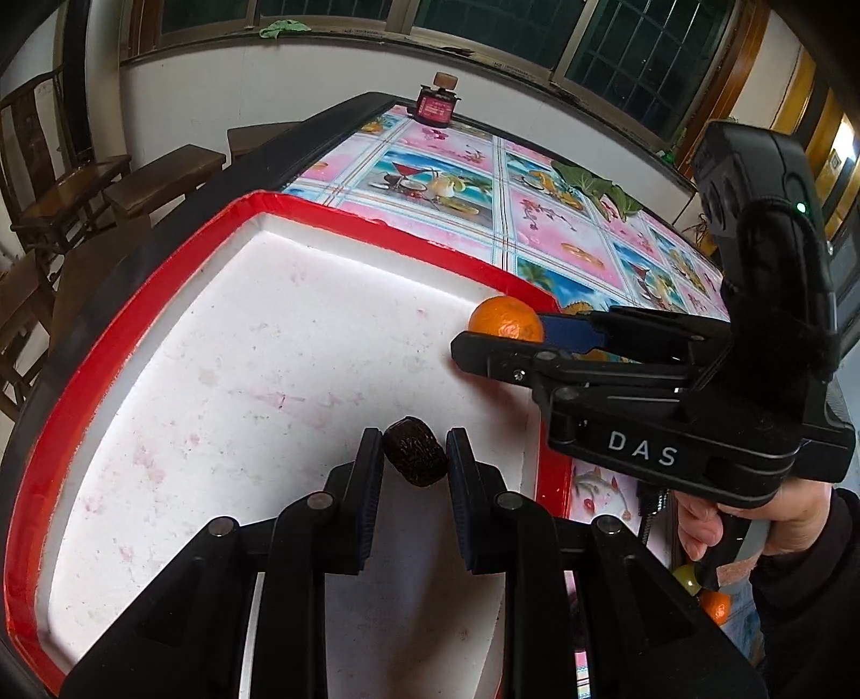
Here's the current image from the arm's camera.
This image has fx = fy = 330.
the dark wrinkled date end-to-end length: 2.7 centimetres
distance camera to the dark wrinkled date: 11.1 centimetres
